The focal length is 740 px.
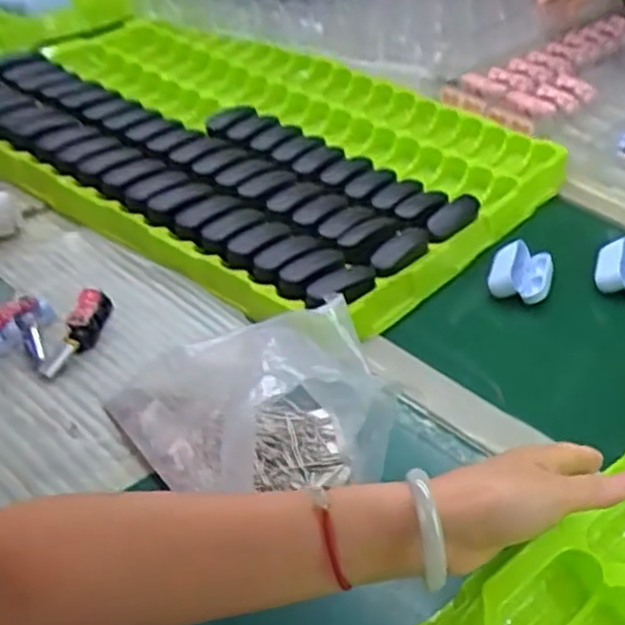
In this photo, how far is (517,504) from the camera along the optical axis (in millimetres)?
346

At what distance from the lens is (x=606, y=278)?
0.655 metres

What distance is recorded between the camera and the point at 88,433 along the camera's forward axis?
0.545 meters

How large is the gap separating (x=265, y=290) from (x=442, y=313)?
5.92 inches

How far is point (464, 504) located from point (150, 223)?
449 mm

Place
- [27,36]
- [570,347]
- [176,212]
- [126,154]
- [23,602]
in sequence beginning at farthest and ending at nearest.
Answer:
[27,36]
[126,154]
[176,212]
[570,347]
[23,602]

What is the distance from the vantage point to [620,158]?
826mm

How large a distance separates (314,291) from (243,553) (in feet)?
0.945

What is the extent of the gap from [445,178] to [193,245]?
29.5 centimetres

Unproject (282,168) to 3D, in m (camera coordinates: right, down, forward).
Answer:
(-0.022, -0.133, 0.780)

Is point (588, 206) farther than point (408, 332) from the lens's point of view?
Yes

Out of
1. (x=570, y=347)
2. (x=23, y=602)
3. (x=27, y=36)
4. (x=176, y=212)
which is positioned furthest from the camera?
(x=27, y=36)

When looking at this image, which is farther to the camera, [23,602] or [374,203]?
[374,203]

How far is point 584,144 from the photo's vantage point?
842mm

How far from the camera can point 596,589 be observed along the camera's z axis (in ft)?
1.207

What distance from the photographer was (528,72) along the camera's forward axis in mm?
994

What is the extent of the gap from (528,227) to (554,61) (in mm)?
379

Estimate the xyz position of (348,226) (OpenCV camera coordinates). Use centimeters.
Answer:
(3.6, -7.3, 69.4)

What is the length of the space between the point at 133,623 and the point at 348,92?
752mm

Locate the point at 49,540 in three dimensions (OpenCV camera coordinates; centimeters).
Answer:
(-11.5, 10.3, 34.5)

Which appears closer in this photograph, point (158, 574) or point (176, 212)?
point (158, 574)

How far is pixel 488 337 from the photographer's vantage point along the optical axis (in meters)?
0.647

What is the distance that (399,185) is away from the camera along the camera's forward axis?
750 millimetres
